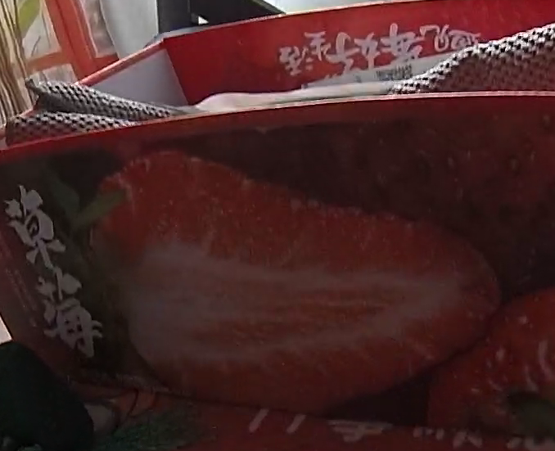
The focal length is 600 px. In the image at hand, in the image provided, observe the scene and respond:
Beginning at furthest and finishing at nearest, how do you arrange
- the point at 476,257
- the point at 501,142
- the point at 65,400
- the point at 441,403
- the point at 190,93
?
the point at 190,93, the point at 65,400, the point at 441,403, the point at 476,257, the point at 501,142

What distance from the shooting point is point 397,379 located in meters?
0.216

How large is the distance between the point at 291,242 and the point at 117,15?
1.202m

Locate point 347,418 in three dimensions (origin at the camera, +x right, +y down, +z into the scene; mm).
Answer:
(28, 77, 237)

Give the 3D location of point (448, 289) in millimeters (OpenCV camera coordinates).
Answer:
(54, 19, 190)

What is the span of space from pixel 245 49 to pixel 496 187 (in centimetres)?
29.1

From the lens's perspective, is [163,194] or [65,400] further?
[65,400]

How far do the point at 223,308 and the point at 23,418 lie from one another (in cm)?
10.0

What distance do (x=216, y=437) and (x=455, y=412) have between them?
10.0 centimetres

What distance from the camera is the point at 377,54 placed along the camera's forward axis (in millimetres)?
387

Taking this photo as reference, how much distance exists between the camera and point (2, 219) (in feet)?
0.843

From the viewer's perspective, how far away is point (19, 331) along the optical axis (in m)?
0.299

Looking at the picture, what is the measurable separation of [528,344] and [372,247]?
0.061 meters

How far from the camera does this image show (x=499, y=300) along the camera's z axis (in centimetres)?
18.4

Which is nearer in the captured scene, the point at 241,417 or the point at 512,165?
the point at 512,165

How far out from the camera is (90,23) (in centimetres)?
81.0

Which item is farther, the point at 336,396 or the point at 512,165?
the point at 336,396

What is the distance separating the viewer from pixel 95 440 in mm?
255

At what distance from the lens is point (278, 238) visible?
20.5 cm

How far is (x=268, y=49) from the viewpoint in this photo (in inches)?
16.34

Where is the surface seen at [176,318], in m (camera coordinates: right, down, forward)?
(-0.041, 0.037, 0.245)

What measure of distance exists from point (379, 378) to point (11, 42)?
65.1 centimetres

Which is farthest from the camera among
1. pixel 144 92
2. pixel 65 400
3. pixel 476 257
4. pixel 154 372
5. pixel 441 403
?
pixel 144 92
